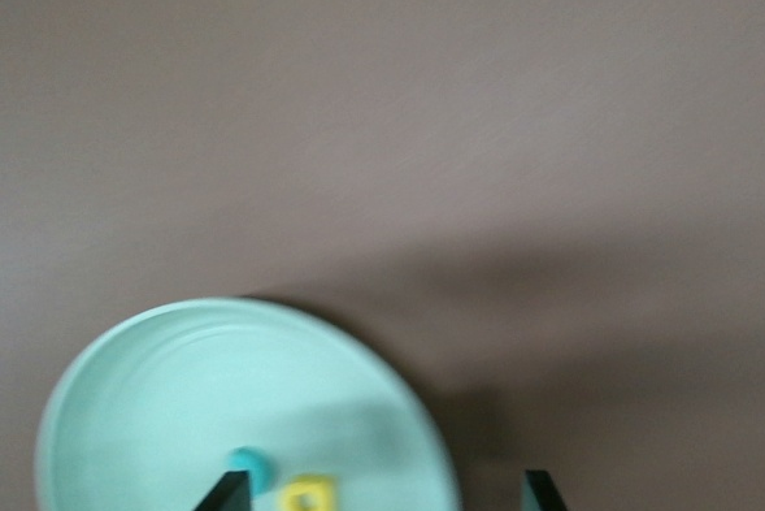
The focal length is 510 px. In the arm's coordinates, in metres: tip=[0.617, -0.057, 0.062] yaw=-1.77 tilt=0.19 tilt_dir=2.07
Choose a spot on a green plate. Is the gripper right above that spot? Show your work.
Green plate: at (198, 380)
Where the gripper would land: (412, 418)
Gap right in the picture ≈ -0.104 m
Gap up in the picture ≈ 0.008 m
Picture right, in the arm's axes = (cos(yaw), sin(yaw)) = (cos(-1.77), sin(-1.77)) = (-0.198, -0.980)
Picture up, in the arm's axes = (-sin(yaw), cos(yaw)) = (0.980, -0.198)
Move = gap right × picture right + gap up × picture up = -0.104 × (-0.198, -0.980) + 0.008 × (0.980, -0.198) = (0.028, 0.100) m
Target = tip + move = (0.617, -0.057) + (0.028, 0.100) = (0.645, 0.043) m
Length of the move = √(0.028² + 0.100²) = 0.104 m
Lined up (within 0.02 m)? 0.104 ≥ 0.02, so no
